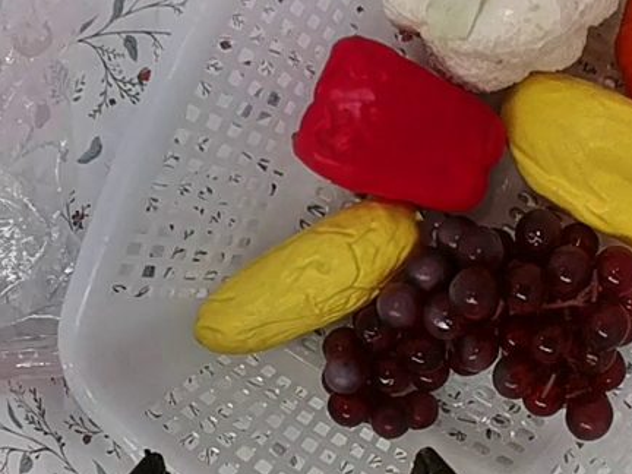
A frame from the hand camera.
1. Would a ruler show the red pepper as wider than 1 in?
Yes.
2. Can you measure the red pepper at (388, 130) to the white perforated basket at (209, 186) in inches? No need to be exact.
3 in.
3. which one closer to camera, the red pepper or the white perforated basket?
The red pepper.
